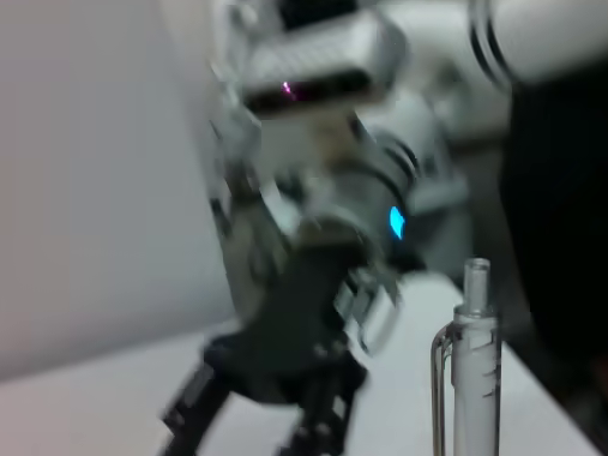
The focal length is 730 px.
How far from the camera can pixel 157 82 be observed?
640mm

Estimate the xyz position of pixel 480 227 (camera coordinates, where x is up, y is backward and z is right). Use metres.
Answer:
(0.002, -2.240, 0.537)

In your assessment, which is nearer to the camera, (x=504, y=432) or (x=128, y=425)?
(x=504, y=432)

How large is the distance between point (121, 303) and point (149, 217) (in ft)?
0.302

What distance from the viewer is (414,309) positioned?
66.8 centimetres

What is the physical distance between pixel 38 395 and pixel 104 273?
123mm

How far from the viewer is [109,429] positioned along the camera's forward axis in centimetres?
59.0

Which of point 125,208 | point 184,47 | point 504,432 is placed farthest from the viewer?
point 184,47

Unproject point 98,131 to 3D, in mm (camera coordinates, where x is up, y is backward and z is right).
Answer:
(85, -642, -181)

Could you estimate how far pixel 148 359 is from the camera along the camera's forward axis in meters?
0.667

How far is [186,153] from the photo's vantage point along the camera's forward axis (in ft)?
2.207

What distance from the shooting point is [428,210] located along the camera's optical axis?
6.480 feet

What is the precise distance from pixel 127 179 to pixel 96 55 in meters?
0.114

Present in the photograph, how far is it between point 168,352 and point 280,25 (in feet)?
3.876

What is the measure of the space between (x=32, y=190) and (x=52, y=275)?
0.281 ft

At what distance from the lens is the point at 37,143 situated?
0.633 m

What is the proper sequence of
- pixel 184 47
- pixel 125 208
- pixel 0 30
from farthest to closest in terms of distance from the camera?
1. pixel 184 47
2. pixel 125 208
3. pixel 0 30

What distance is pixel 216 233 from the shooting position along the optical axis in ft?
2.346

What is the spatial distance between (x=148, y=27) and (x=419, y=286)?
341 millimetres

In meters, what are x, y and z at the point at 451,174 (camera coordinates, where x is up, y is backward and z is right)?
(0.151, -2.067, 0.415)

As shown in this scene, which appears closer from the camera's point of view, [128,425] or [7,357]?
[128,425]

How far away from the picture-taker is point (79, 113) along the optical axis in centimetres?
63.2

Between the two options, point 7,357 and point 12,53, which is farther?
point 7,357
